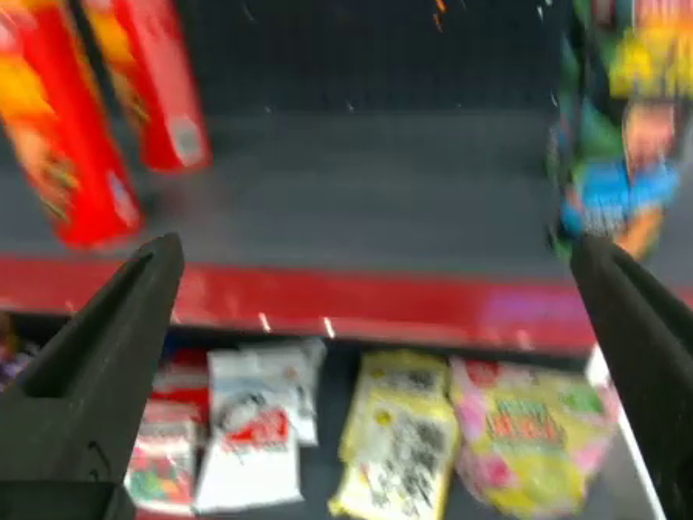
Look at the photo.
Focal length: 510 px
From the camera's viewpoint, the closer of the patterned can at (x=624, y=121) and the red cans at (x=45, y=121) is the patterned can.
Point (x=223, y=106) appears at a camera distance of 0.62 metres.
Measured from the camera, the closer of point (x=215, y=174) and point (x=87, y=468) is point (x=87, y=468).
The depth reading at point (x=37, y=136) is 0.33 metres.
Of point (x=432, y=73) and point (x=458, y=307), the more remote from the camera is point (x=432, y=73).
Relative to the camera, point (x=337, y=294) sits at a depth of 0.34 metres.
